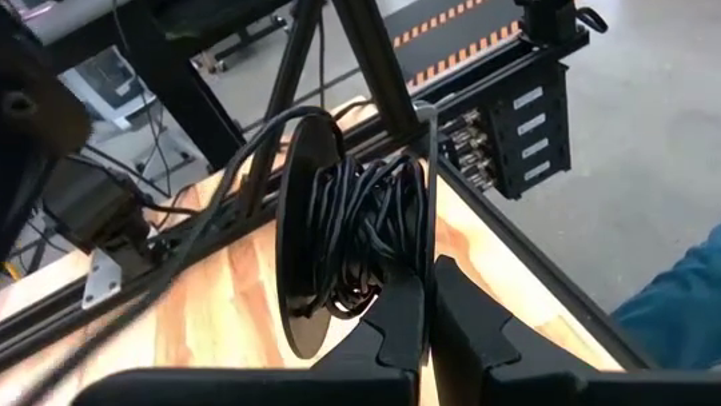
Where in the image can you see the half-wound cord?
(363, 230)

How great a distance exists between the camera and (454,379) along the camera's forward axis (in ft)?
0.261

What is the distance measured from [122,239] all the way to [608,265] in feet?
3.603

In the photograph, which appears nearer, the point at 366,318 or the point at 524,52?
the point at 366,318

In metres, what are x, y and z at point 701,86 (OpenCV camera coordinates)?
(1.170, -0.401, 1.400)

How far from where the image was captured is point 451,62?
2.038 metres

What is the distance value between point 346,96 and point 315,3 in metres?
1.930

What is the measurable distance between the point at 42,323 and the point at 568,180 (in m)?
1.332

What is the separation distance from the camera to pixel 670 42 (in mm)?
1625

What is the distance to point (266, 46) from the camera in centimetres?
322.7

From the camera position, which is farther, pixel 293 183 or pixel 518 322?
pixel 293 183

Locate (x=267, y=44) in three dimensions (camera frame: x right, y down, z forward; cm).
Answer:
(-67.7, -116.5, 323.9)

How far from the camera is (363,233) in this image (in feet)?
0.404

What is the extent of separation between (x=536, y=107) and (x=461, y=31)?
184.8 cm

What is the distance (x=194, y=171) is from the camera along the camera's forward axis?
7.304 ft

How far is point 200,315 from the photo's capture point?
0.480 meters

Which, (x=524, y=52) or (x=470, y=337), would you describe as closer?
(x=470, y=337)

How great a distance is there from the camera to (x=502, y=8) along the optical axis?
7.373 ft
